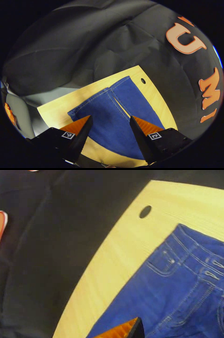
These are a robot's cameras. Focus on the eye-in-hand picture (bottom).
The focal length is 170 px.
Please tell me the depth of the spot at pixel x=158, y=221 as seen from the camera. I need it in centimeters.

45.4

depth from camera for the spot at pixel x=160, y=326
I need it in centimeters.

27.8

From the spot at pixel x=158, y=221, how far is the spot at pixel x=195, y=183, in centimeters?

35.6

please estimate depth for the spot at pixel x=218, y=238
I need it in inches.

10.5

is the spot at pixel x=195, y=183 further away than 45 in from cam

no

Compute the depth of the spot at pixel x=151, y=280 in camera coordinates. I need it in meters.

0.359

